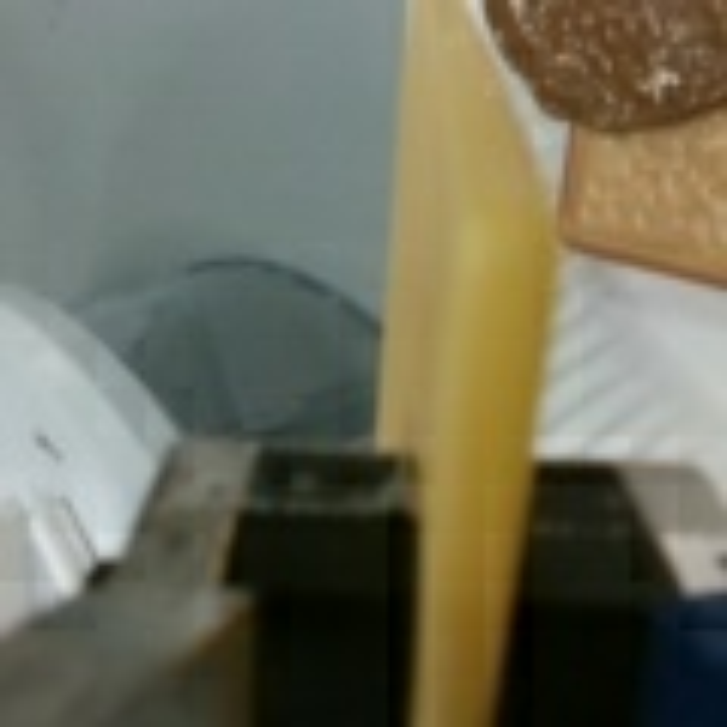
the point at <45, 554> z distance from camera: 24cm
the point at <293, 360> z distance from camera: 30cm
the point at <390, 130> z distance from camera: 25cm
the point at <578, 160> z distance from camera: 19cm
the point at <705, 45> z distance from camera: 16cm
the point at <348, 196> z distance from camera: 27cm
